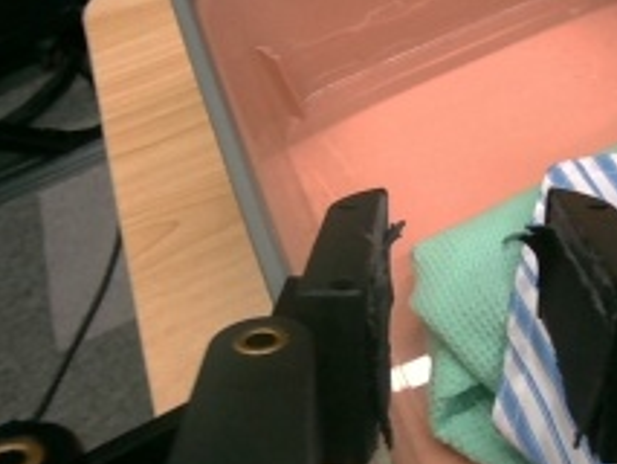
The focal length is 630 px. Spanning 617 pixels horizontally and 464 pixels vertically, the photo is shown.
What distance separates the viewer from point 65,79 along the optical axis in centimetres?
145.8

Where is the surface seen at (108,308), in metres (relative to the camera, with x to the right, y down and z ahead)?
(-0.322, 0.128, 1.111)

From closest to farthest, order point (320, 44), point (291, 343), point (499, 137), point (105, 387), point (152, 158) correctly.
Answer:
point (291, 343) → point (499, 137) → point (320, 44) → point (152, 158) → point (105, 387)

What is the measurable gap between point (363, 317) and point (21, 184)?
1366 millimetres

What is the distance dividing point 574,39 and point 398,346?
0.514ft

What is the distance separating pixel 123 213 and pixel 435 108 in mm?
140

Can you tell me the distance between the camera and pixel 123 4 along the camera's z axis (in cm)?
36.8

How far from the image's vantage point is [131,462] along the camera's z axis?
0.237 ft

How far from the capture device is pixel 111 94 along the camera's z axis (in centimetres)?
33.0

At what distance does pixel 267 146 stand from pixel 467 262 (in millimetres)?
77

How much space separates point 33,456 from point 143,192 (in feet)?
0.756

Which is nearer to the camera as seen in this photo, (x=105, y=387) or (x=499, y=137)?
(x=499, y=137)

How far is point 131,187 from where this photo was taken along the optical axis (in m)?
0.291

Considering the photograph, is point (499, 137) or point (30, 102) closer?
point (499, 137)

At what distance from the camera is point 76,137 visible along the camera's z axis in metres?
1.325

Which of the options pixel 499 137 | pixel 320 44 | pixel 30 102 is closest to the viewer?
pixel 499 137

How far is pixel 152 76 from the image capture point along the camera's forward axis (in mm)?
328

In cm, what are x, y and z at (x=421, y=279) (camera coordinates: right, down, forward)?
(3.6, 1.5, 19.7)

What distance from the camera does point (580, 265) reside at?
0.090 m

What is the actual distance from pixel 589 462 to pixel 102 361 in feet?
3.294

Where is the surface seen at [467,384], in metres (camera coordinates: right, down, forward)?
(0.047, 0.045, 0.180)

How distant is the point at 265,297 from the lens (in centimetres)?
24.0

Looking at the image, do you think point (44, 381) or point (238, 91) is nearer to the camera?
point (238, 91)
